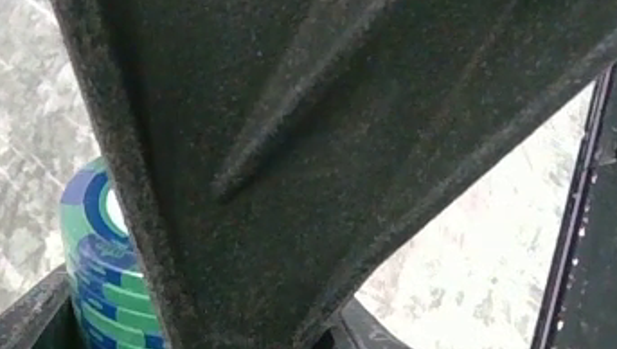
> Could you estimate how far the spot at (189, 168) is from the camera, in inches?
3.4
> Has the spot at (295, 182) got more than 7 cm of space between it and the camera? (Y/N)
Y.
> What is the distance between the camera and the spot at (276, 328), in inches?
3.8
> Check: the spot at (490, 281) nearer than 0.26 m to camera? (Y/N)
N.
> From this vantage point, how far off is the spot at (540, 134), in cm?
49.4
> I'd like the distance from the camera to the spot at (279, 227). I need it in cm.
9.1
